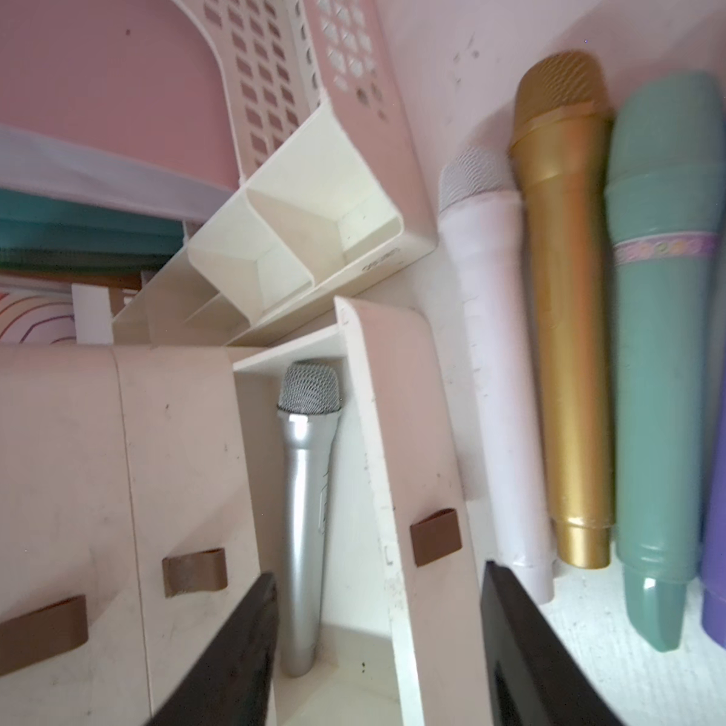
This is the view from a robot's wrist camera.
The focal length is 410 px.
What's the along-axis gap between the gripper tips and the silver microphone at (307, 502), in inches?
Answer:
roughly 7.0 inches
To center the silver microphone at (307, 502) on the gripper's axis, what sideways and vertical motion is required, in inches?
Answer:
left 2.3 inches / down 5.8 inches
